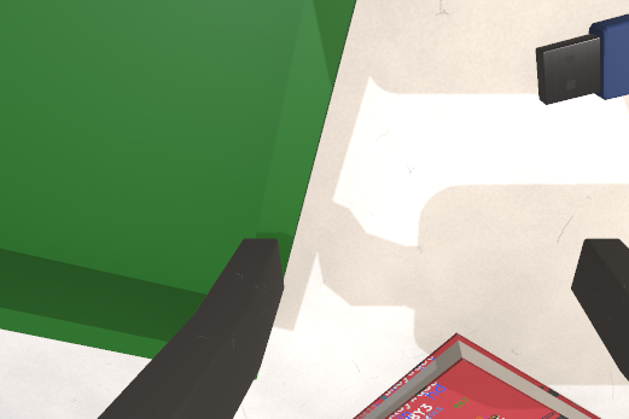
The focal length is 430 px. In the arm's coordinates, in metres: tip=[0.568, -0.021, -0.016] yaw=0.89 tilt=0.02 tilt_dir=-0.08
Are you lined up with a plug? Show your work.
Plug: pixel (619, 56)
Spot straight below the gripper: (417, 205)
Offset right in the image ≈ 0.040 m
Offset up in the image ≈ 0.040 m
Image right, in the arm's axes = (cos(yaw), sin(yaw)) = (cos(0.89), sin(0.89)) = (0.629, 0.777)
Image up, in the arm's axes = (-sin(yaw), cos(yaw)) = (-0.777, 0.629)
Move = offset right × image right + offset up × image up = 0.040 × (0.629, 0.777) + 0.040 × (-0.777, 0.629) = (-0.006, 0.056) m
New position = tip + move = (0.568, -0.021) + (-0.006, 0.056) = (0.562, 0.035) m
Length of the move = √((-0.006)² + 0.056²) = 0.056 m
Lined up (within 0.02 m)? 0.056 ≥ 0.02, so no
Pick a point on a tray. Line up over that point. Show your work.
Tray: pixel (145, 145)
Spot straight below the gripper: (417, 205)
Offset right in the image ≈ -0.068 m
Offset up in the image ≈ 0.018 m
Image right, in the arm's axes = (cos(yaw), sin(yaw)) = (cos(0.89), sin(0.89)) = (0.629, 0.777)
Image up, in the arm's axes = (-sin(yaw), cos(yaw)) = (-0.777, 0.629)
Move = offset right × image right + offset up × image up = -0.068 × (0.629, 0.777) + 0.018 × (-0.777, 0.629) = (-0.057, -0.042) m
New position = tip + move = (0.568, -0.021) + (-0.057, -0.042) = (0.511, -0.063) m
Length of the move = √((-0.057)² + (-0.042)²) = 0.071 m
Already lined up (within 0.02 m)? 0.071 ≥ 0.02, so no
